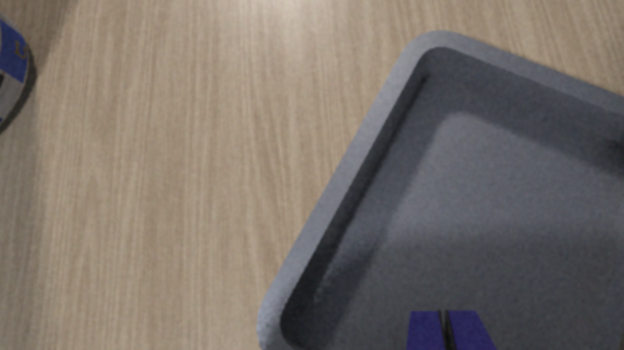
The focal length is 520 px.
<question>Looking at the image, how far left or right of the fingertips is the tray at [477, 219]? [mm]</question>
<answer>Right 14mm</answer>
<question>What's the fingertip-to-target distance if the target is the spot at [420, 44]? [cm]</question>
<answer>9.0cm</answer>
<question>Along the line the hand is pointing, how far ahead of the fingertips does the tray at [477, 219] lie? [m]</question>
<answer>0.041m</answer>
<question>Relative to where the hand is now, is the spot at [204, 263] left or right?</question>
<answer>Left</answer>
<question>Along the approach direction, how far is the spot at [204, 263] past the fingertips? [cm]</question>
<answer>3.9cm</answer>
